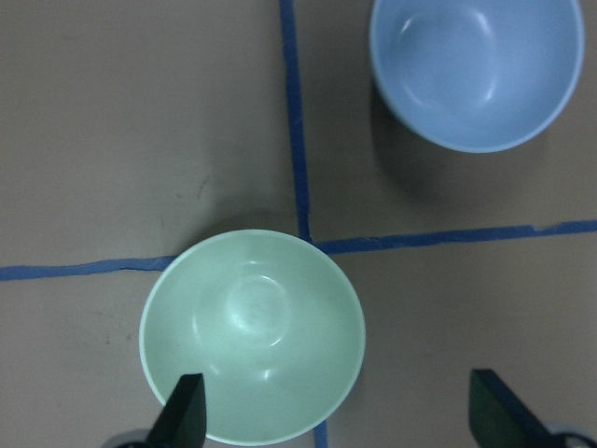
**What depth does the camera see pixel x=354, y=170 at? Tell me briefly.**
Along the camera's viewing axis, pixel x=354, y=170 is 31.9cm out.

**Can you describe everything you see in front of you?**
I see a pale green bowl and a blue bowl, both empty, on a brownish-grey surface marked with crossing blue lines. The blue bowl is partly cut off at the top of my view. Dark gripper fingers show at the bottom edge.

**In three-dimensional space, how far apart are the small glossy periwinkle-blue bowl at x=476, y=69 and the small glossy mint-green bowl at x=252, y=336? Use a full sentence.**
The straight-line distance between the small glossy periwinkle-blue bowl at x=476, y=69 and the small glossy mint-green bowl at x=252, y=336 is 25.1cm.

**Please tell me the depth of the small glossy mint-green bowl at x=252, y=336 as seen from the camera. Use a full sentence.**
From the lens, the small glossy mint-green bowl at x=252, y=336 is about 31.9cm away.

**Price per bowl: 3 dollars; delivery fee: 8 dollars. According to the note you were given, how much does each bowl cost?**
Each bowl costs 3 dollars.

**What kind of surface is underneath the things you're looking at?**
They are on a flat, brownish-grey surface with blue lines crossing it.

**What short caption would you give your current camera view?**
Two empty bowls on a blue-lined surface

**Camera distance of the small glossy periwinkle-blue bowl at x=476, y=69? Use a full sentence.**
The camera depth at the small glossy periwinkle-blue bowl at x=476, y=69 is 30.8cm.

